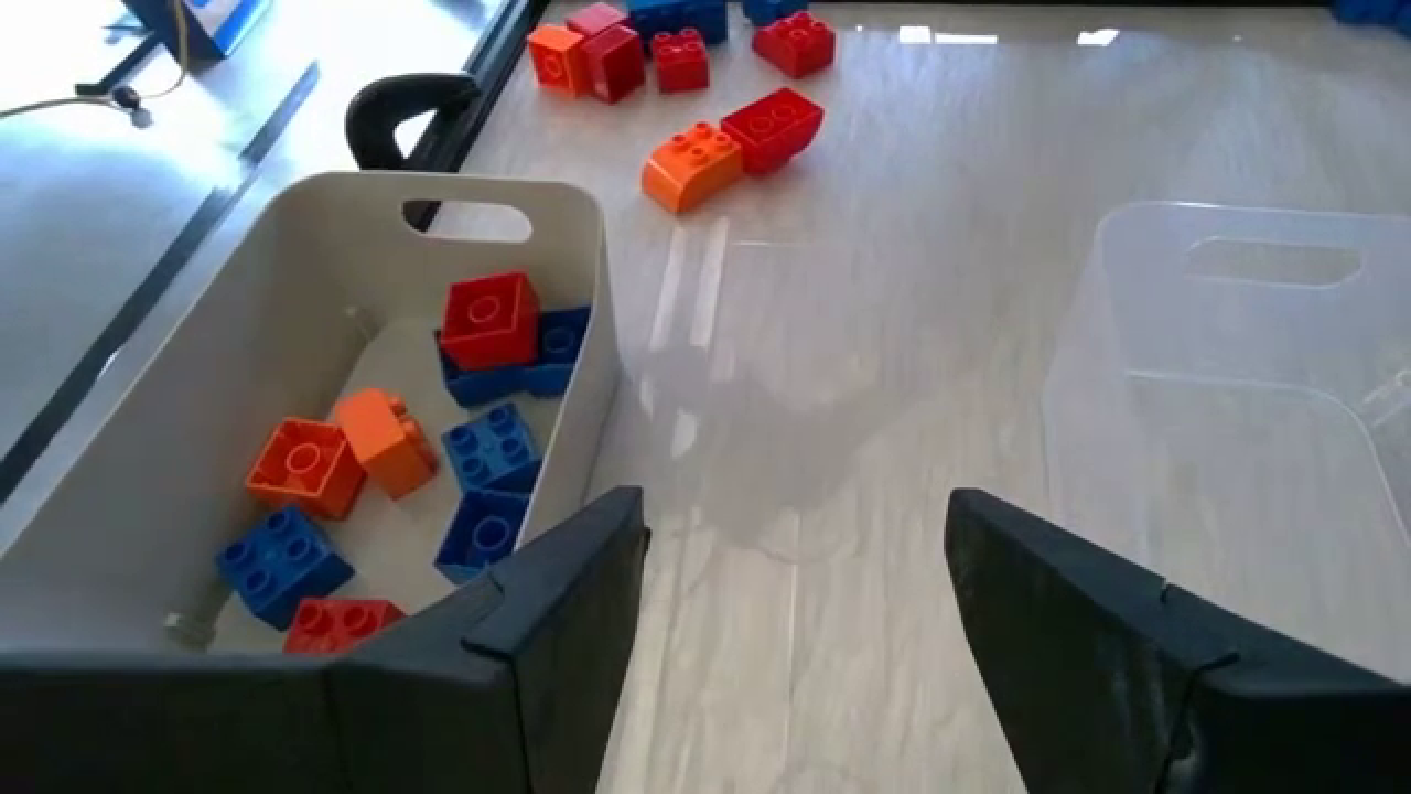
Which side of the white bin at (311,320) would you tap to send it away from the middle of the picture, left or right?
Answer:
right
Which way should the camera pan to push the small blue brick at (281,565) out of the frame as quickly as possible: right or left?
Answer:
right
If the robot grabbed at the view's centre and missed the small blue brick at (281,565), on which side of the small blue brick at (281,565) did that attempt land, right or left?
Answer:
right
